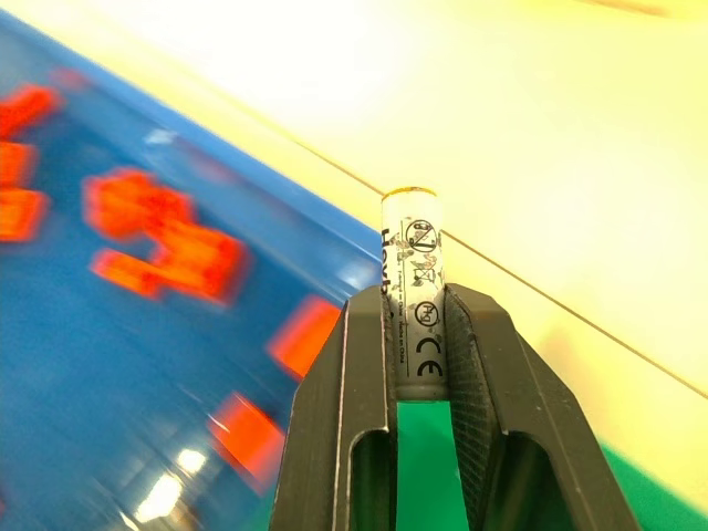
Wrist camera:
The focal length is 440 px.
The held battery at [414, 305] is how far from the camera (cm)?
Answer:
around 9.0 centimetres
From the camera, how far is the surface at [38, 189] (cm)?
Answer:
around 26.8 centimetres
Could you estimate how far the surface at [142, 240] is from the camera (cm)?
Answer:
around 23.6 centimetres
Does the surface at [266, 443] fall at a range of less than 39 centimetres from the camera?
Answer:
yes
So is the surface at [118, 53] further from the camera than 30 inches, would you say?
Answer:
no
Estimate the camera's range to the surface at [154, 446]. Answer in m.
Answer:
around 0.187 metres
